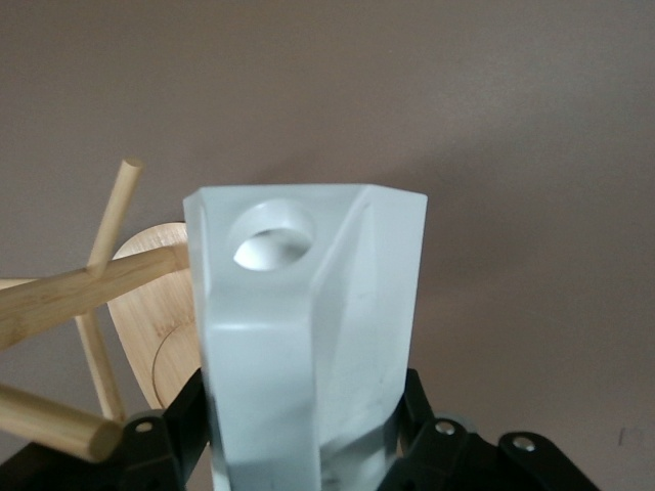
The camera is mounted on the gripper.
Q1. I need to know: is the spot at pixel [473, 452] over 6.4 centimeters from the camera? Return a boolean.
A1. True

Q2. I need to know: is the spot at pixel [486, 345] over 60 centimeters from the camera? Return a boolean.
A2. False

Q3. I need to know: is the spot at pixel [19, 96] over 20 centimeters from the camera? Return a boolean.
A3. True

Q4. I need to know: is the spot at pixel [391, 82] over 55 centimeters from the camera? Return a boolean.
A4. False

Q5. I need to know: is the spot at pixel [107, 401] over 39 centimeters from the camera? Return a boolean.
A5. False

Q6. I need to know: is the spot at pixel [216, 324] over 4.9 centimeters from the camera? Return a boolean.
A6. True

